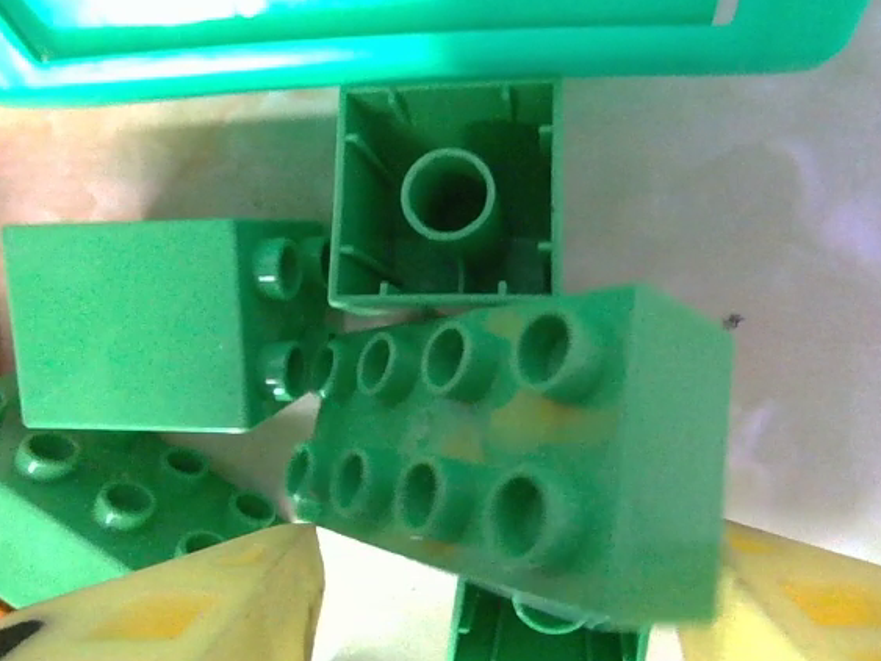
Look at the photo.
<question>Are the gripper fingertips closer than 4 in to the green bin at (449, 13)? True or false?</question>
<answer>true</answer>
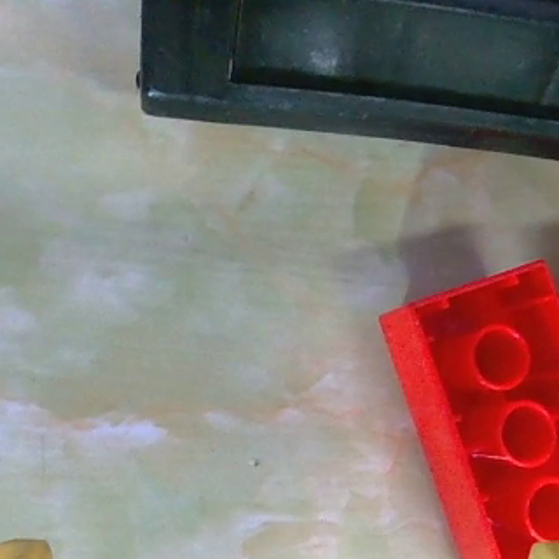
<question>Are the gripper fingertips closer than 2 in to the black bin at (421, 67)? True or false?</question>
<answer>false</answer>
